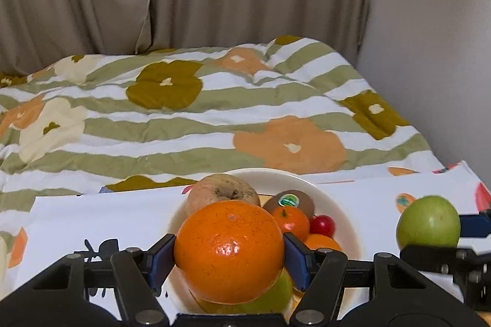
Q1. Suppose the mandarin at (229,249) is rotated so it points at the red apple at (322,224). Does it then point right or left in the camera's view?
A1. Right.

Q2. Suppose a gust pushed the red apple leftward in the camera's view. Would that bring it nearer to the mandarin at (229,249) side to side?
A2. Yes.

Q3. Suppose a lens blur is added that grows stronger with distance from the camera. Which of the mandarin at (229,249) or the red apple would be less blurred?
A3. The mandarin.

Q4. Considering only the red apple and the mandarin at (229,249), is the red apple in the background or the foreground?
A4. The background.

